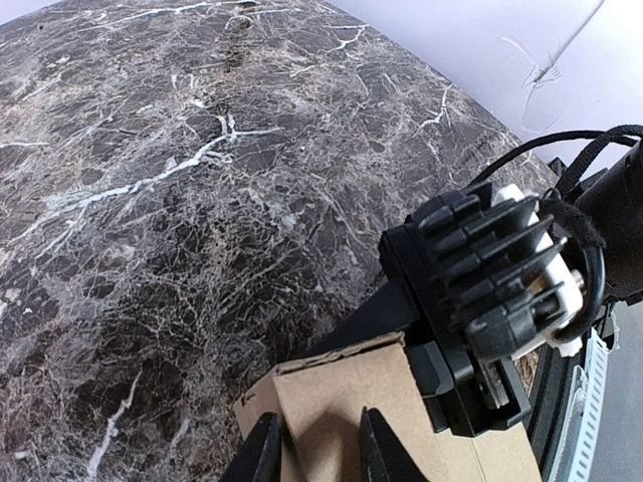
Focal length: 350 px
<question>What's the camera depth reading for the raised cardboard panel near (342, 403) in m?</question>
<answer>about 0.097 m</answer>
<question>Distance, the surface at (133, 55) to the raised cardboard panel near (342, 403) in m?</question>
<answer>about 0.354 m</answer>
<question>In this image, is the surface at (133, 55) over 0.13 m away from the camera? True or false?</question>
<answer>true</answer>
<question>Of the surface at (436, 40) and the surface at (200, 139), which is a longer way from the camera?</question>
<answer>the surface at (436, 40)</answer>
